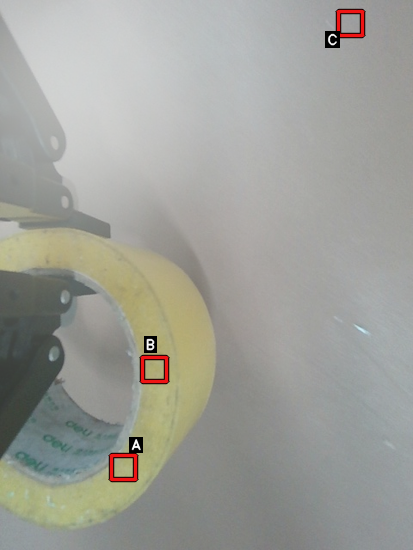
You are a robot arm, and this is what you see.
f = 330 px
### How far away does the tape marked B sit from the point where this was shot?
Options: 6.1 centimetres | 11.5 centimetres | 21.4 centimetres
11.5 centimetres

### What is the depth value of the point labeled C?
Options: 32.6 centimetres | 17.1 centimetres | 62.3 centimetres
17.1 centimetres

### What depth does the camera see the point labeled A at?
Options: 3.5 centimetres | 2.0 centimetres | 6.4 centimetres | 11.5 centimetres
11.5 centimetres

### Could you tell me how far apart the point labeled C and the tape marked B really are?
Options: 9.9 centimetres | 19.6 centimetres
19.6 centimetres

